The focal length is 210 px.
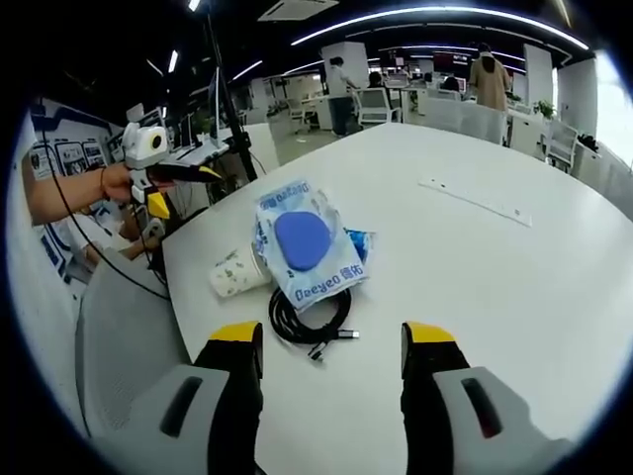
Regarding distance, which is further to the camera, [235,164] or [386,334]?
[235,164]

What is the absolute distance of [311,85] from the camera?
418.4 centimetres

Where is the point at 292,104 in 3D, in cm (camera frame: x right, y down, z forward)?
(-85.6, -305.5, 439.0)

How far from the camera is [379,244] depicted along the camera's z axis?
336mm

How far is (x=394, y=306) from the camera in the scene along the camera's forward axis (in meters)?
0.246

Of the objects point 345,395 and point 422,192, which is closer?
point 345,395

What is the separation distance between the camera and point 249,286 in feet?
0.910

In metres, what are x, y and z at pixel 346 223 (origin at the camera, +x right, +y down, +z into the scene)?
(0.036, -0.013, 0.394)

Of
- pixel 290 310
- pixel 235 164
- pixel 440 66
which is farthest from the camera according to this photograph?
pixel 440 66

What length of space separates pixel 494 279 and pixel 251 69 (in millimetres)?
6129

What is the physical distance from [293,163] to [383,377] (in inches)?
26.71

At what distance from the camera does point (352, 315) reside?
9.76 inches

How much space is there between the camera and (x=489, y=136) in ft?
2.409

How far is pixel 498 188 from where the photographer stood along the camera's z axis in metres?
0.400

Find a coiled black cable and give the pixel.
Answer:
[309,319]

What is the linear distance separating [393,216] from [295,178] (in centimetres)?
33.1

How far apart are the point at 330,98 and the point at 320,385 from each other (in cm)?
395.3

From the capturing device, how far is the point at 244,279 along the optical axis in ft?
0.883
